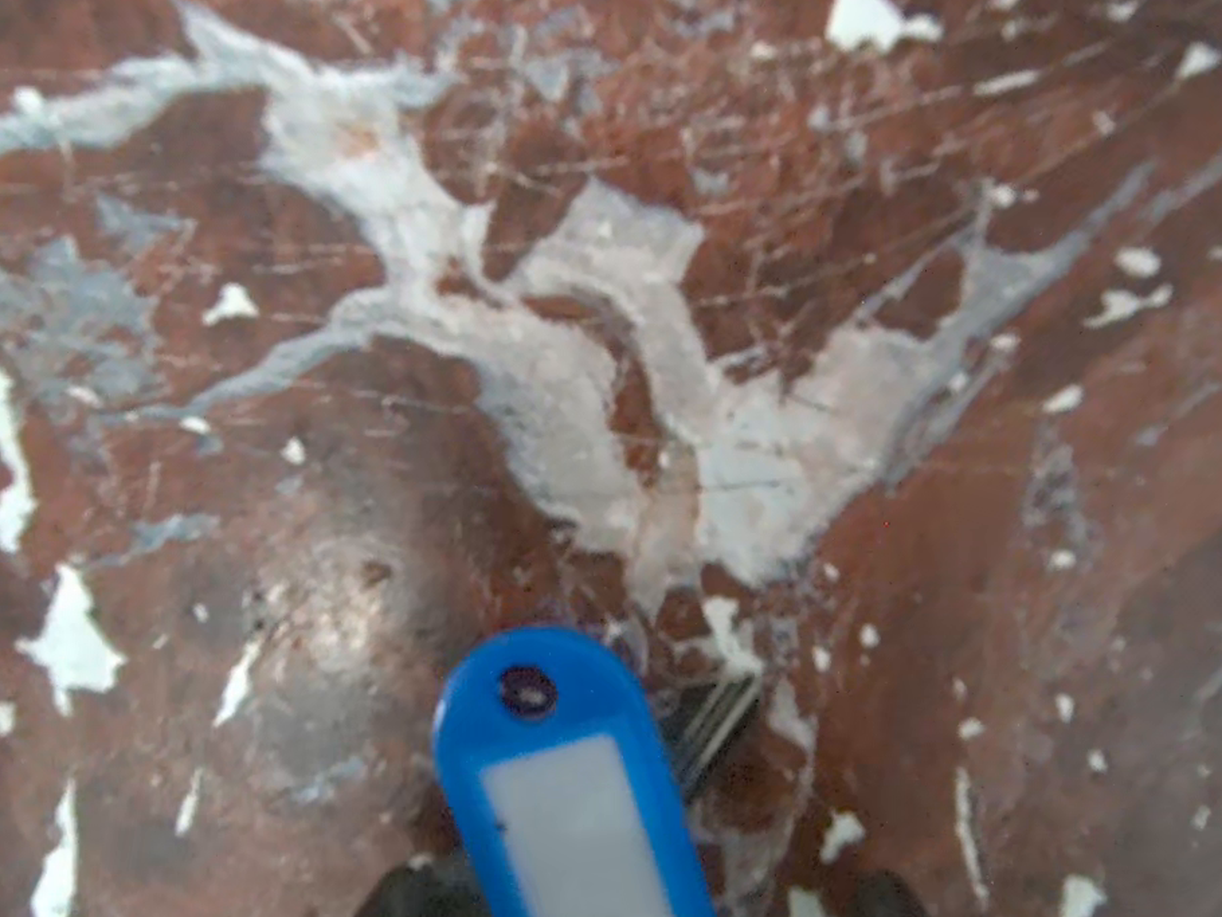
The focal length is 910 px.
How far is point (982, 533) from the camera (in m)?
0.088
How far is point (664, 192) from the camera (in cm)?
8.1
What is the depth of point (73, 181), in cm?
8.1
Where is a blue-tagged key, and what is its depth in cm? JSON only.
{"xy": [560, 787], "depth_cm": 8.5}
